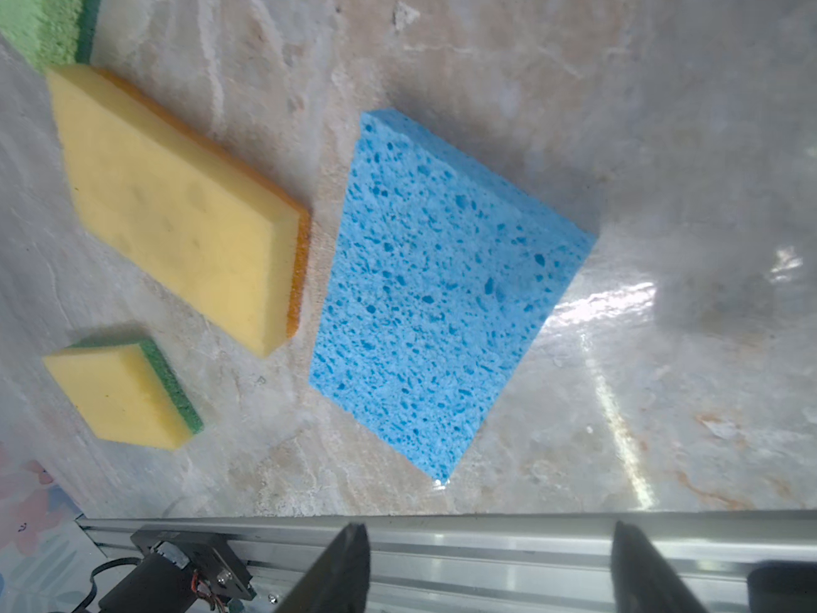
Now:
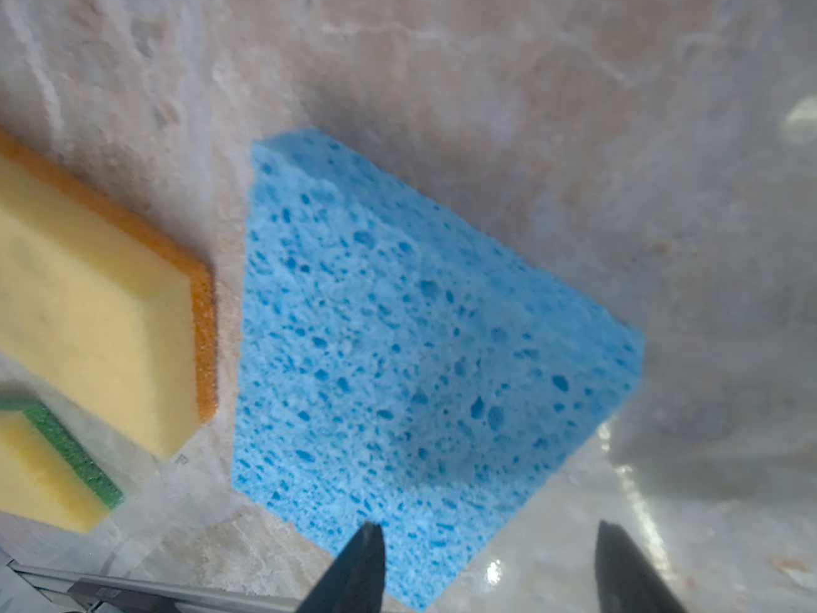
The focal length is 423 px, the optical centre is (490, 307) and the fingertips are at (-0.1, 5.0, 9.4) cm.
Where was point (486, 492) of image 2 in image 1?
[494, 355]
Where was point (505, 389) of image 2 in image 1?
[506, 268]
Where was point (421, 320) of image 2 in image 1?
[455, 224]
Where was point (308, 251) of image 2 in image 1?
[388, 181]
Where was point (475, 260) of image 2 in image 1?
[490, 184]
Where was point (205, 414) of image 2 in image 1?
[289, 330]
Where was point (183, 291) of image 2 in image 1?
[294, 222]
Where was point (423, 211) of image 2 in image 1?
[459, 157]
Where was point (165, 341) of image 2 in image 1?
[280, 258]
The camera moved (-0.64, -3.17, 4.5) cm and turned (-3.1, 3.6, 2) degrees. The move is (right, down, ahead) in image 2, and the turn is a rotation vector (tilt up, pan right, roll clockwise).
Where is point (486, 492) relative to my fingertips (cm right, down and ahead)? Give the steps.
In image 1: (494, 355)
Lens distortion: small
Corrected for the turn = (494, 355) rotated by (3.1, -3.6, -2) degrees = (469, 332)
Shift in y = 332 − 492 = -160 px
Pixels from centre = 332 − 307 = 25 px
Depth = (focal length × move down − pixels from centre × move ahead) / shift = (423 × (-3.17) − 25 × 4.5) / (-160) = (-1340.91 − 112.5) / (-160) = -1453.41 / (-160) = 9.1 cm
Right of the camera ≈ -0.1 cm
Down from the camera ≈ 3.7 cm
Offset = (right, down, depth) − fingertips = (-0.1, 3.7, 9.1) − (-0.1, 5.0, 9.4) = (0.0, -1.3, -0.3) cm
Would the fingertips close on that exact spot? maybe
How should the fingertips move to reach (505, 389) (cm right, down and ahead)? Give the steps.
In image 1: (506, 268)
Lens distortion: small
Corrected for the turn = (506, 268) rotated by (3.1, -3.6, -2) degrees = (478, 245)
Shift in y = 245 − 389 = -144 px
Pixels from centre = 245 − 307 = -62 px
Depth = (focal length × move down − pixels from centre × move ahead) / shift = (423 × (-3.17) − (-62) × 4.5) / (-144) = (-1340.91 − (-279)) / (-144) = -1061.91 / (-144) = 7.4 cm
Right of the camera = (x − centre x) × depth / focal length = (505 − 490) × 7.4 / 423 = 0.3 cm
Down from the camera = (y − centre y) × depth / focal length = (389 − 307) × 7.4 / 423 = 1.4 cm
Offset = (right, down, depth) − fingertips = (0.3, 1.4, 7.4) − (-0.1, 5.0, 9.4) = (0.4, -3.6, -2.0) cm
Would the fingertips close on that exact spot? no
